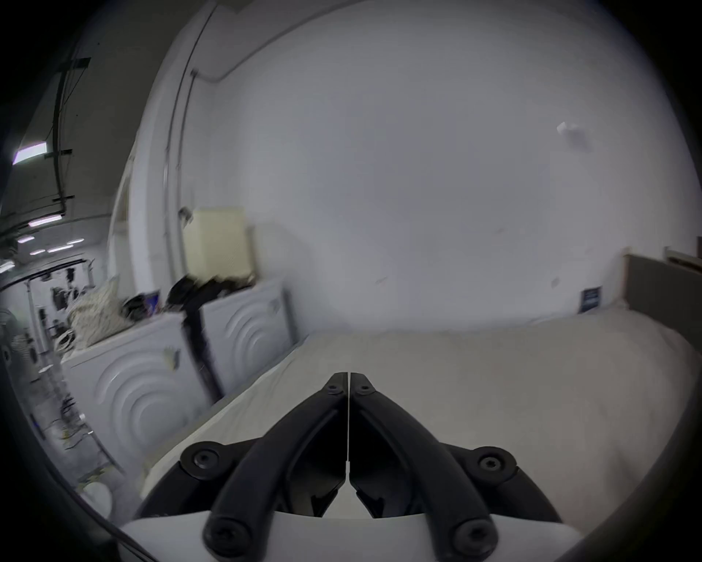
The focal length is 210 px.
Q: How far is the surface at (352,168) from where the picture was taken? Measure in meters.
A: about 1.039 m
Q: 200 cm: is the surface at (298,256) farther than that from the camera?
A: nope
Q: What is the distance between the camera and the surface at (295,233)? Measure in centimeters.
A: about 126.7 cm
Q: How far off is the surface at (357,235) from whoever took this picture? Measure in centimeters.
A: about 111.9 cm
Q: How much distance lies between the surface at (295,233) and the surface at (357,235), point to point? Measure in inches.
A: about 16.5 in
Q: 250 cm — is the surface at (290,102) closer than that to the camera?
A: yep
